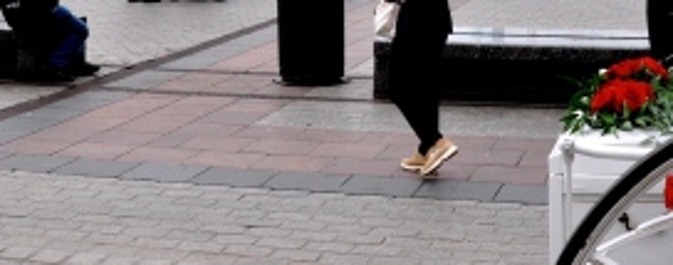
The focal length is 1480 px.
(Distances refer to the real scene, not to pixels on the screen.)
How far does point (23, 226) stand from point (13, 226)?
5cm

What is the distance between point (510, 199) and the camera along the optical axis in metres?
8.35

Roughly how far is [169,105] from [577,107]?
8.07 metres

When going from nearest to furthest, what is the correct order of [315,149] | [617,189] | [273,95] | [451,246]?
[617,189] → [451,246] → [315,149] → [273,95]

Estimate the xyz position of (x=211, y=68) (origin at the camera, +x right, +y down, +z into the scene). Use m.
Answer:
(-1.19, -0.61, 14.02)

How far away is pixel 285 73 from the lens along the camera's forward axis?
12871 mm

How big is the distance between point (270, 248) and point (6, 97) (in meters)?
5.64

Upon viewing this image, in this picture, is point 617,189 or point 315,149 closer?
point 617,189

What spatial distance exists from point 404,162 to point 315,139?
1.23 metres

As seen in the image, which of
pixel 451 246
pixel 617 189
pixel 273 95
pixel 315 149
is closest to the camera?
pixel 617 189

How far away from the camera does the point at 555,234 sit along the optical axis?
3971 mm

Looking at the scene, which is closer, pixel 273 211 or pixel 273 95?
pixel 273 211

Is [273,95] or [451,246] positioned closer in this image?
[451,246]

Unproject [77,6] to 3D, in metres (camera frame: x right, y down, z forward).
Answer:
(-3.64, -1.78, 20.75)

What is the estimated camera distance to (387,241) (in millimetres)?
7350

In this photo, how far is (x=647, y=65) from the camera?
400cm

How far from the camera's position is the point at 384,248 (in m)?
7.19

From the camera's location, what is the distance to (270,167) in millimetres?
9299

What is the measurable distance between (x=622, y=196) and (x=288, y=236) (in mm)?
4321

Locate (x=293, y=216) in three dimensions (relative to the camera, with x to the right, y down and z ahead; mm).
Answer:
(-231, 447, 7903)

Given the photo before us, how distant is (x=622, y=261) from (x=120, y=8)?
55.7 ft

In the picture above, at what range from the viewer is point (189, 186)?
28.5ft

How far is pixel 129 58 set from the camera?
1483 centimetres
